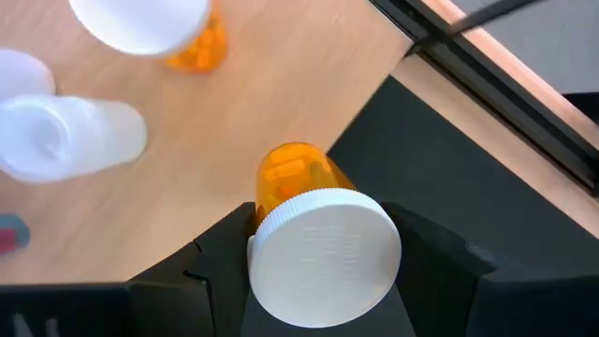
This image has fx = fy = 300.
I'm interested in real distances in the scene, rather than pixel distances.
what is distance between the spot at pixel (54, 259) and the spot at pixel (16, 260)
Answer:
2.0 cm
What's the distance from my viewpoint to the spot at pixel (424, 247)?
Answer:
7.6 cm
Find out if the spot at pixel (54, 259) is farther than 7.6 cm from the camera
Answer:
yep
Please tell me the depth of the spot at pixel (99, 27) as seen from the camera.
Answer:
9.7 cm
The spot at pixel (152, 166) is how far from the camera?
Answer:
17.0 cm
